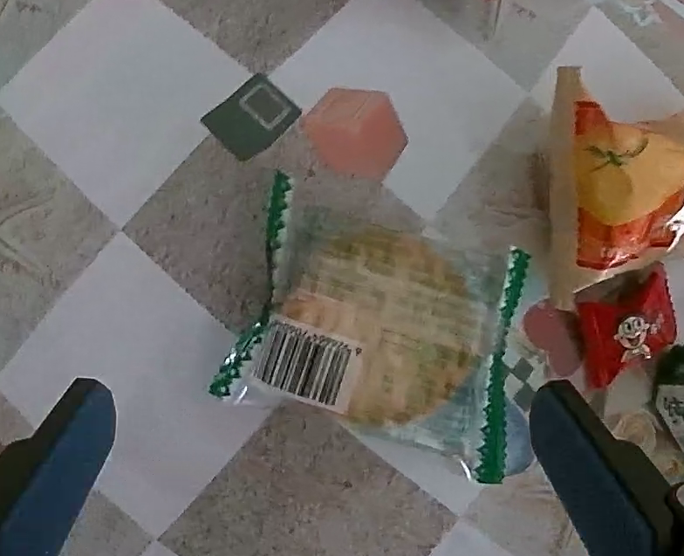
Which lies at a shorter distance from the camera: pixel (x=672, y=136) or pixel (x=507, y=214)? It looks like pixel (x=672, y=136) is nearer.
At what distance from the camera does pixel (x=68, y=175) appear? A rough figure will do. Depth: 143 millimeters.
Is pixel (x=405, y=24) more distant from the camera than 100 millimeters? yes
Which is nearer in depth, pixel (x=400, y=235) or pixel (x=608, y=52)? The closer one is pixel (x=400, y=235).
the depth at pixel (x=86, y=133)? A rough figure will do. Maybe 145 millimeters.
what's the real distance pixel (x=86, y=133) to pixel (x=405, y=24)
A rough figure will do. Roughly 109 millimeters in a straight line.
